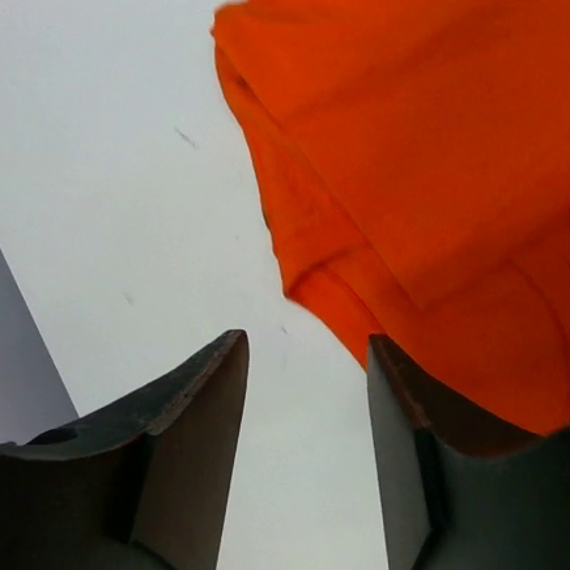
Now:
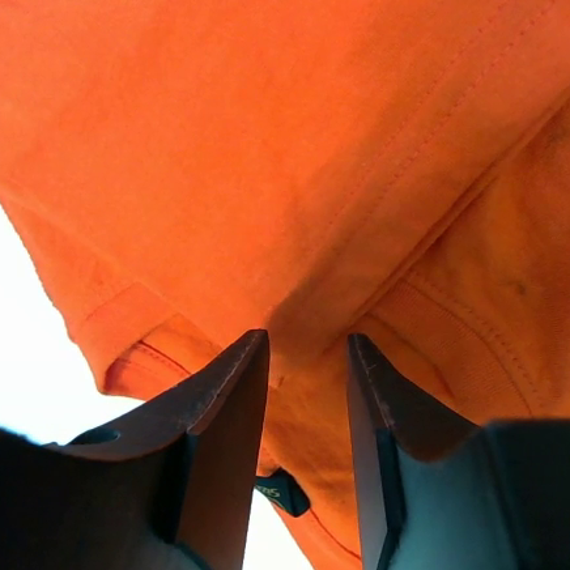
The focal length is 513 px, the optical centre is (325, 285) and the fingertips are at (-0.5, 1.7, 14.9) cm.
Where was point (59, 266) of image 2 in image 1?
[284, 195]
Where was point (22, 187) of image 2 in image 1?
[289, 131]
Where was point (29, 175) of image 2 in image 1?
[298, 124]
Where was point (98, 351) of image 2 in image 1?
[292, 263]
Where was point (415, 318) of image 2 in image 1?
[545, 268]
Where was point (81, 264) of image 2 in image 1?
[301, 197]
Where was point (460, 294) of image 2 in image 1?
out of view
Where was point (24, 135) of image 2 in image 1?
[306, 97]
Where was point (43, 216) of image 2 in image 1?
[296, 153]
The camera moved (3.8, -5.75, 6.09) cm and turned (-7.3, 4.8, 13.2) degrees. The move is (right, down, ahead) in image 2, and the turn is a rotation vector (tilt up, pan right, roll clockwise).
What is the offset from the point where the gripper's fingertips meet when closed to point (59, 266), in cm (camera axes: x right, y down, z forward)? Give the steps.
In image 1: (284, 195)
Lens distortion: small
Corrected for the turn = (284, 195) rotated by (7.3, -4.8, -13.2) degrees = (211, 142)
Parallax in x = 211 - 59 = 152 px
Pixels from centre = 211 - 325 = -114 px
Depth = (focal length * move right - pixels from centre * move ahead) / parallax = (513 * 3.8 - (-114) * 6.09) / 152 = (1949.4 - (-694.26)) / 152 = 2643.66 / 152 = 17.4 cm
Right of the camera = (x - centre x) * depth / focal length = (59 - 325) * 17.4 / 513 = -9.0 cm
Down from the camera = (y - centre y) * depth / focal length = (266 - 285) * 17.4 / 513 = -0.6 cm
From the fingertips = (right, down, depth) - fingertips = (-9.0, -0.6, 17.4) - (-0.5, 1.7, 14.9) = (-8.5, -2.3, 2.5) cm
Between the fingers? no
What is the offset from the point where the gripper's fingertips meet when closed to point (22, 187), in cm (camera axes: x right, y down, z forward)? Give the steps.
In image 1: (289, 131)
Lens distortion: small
Corrected for the turn = (289, 131) rotated by (7.3, -4.8, -13.2) degrees = (199, 73)
Parallax in x = 199 - 22 = 177 px
Pixels from centre = 199 - 325 = -126 px
Depth = (focal length * move right - pixels from centre * move ahead) / parallax = (513 * 3.8 - (-126) * 6.09) / 177 = (1949.4 - (-767.34)) / 177 = 2716.74 / 177 = 15.3 cm
Right of the camera = (x - centre x) * depth / focal length = (22 - 325) * 15.3 / 513 = -9.0 cm
Down from the camera = (y - centre y) * depth / focal length = (187 - 285) * 15.3 / 513 = -2.9 cm
From the fingertips = (right, down, depth) - fingertips = (-9.0, -2.9, 15.3) - (-0.5, 1.7, 14.9) = (-8.5, -4.6, 0.4) cm
Between the fingers? no
